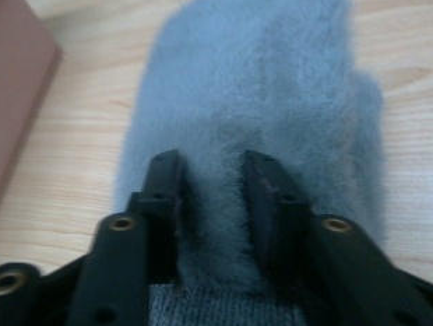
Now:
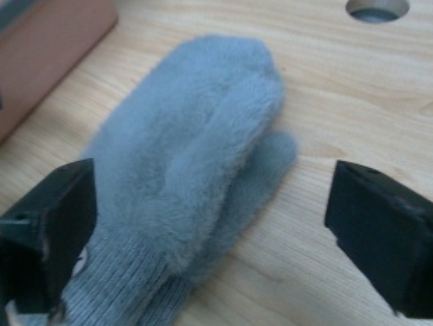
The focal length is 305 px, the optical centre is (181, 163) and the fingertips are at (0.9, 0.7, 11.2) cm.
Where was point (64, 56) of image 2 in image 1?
[17, 109]
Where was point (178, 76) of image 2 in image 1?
[198, 52]
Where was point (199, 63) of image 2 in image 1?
[214, 27]
